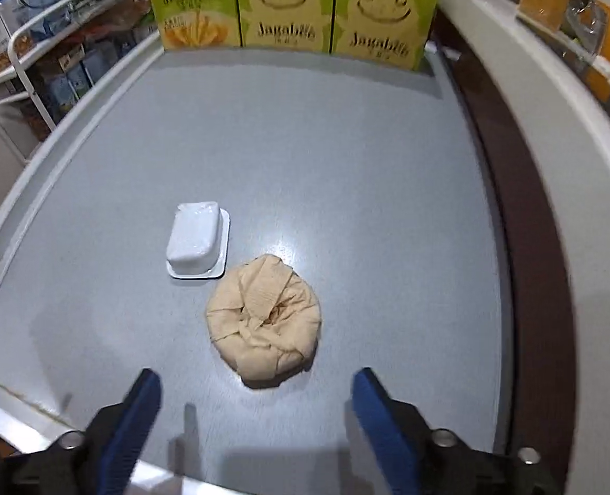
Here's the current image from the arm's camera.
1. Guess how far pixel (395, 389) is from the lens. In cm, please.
It's about 14.9 cm away.
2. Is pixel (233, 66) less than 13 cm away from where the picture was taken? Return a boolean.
False
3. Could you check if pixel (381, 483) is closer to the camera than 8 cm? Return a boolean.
False
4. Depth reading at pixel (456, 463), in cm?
It's roughly 6.0 cm from the lens.
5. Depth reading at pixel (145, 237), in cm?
Its depth is about 18.6 cm.
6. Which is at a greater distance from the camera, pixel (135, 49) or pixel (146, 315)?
Pixel (135, 49) is the more distant one.
